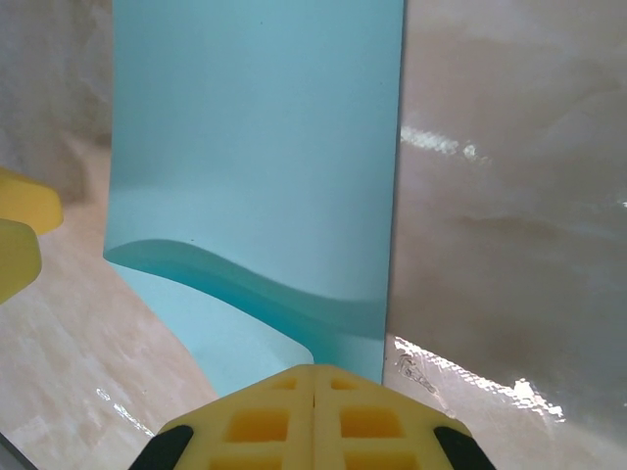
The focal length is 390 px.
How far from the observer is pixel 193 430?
0.062 meters

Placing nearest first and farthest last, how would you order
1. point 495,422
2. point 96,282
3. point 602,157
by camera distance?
point 602,157
point 495,422
point 96,282

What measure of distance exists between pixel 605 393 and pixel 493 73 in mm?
76

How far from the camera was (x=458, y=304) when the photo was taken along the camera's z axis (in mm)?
98

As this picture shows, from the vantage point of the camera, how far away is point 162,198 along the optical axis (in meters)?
0.139

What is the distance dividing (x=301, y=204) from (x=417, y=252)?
3.6 cm

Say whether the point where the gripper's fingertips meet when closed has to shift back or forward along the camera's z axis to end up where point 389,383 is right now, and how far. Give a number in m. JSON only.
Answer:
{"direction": "forward", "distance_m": 0.018}

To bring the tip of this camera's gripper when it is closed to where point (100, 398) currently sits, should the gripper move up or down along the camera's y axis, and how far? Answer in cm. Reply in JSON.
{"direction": "down", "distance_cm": 4.4}

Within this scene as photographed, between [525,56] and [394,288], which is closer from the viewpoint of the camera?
[525,56]

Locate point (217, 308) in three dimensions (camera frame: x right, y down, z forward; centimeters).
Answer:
(-3.4, 2.4, 13.5)

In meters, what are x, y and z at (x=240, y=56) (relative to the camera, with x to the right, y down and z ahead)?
(-0.021, -0.053, 0.111)

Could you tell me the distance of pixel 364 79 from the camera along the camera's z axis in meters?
0.096

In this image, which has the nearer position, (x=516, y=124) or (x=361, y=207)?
(x=516, y=124)

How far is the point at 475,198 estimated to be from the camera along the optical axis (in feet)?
0.296

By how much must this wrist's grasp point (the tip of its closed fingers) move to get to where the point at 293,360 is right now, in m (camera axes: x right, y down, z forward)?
(-0.007, 0.003, 0.028)

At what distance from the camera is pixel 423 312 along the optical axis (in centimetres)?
10.2

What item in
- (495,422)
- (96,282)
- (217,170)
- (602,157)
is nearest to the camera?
(602,157)

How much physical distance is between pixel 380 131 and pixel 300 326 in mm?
62

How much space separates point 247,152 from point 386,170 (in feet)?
0.144

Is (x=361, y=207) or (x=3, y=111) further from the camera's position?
(x=3, y=111)

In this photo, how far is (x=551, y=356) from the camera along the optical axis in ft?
0.295

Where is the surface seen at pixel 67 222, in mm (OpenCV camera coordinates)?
(-110, -7, 171)

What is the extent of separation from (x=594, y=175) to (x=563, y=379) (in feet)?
0.156

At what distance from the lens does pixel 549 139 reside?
8.1 cm

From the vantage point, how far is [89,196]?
0.519ft

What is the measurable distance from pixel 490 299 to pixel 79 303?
0.176 metres

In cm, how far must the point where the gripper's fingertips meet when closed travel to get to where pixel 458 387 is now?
3.9
